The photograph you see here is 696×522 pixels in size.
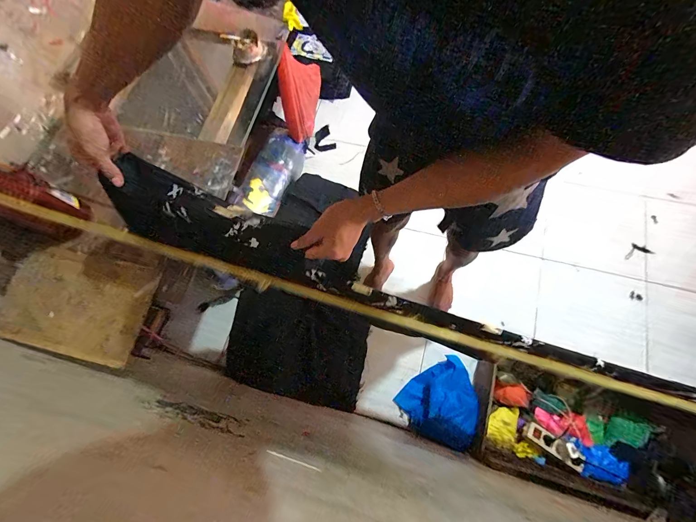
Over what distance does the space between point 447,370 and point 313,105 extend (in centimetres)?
134.3

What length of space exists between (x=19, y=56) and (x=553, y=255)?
1978 millimetres

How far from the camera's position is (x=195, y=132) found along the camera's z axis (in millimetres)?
1538

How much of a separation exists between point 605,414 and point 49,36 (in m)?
2.128

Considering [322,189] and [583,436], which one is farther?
[322,189]

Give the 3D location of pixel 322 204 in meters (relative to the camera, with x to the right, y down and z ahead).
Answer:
(-0.123, -0.271, 1.490)

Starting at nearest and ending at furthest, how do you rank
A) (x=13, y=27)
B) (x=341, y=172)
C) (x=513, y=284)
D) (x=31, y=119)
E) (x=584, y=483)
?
(x=13, y=27) < (x=31, y=119) < (x=584, y=483) < (x=513, y=284) < (x=341, y=172)

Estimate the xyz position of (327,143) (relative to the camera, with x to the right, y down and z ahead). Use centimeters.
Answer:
(-11.6, -64.1, 169.9)

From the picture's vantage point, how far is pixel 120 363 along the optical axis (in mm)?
680

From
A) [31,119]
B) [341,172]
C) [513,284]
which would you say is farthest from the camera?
[341,172]

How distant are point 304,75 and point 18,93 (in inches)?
39.07

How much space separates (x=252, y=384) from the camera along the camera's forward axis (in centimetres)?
119.1

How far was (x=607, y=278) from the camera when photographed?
1.405 meters

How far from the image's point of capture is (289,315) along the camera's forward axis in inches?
51.59

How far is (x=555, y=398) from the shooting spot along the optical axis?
109.7 cm

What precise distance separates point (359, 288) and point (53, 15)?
1.161 metres

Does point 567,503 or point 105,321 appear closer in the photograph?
point 105,321

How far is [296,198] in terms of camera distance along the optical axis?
1499 mm

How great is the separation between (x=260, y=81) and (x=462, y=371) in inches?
47.97

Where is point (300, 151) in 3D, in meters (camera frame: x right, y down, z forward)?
(-0.241, -0.550, 1.567)

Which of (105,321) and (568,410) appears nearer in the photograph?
(105,321)

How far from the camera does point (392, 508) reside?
0.508m

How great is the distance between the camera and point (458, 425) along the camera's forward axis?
3.481 feet
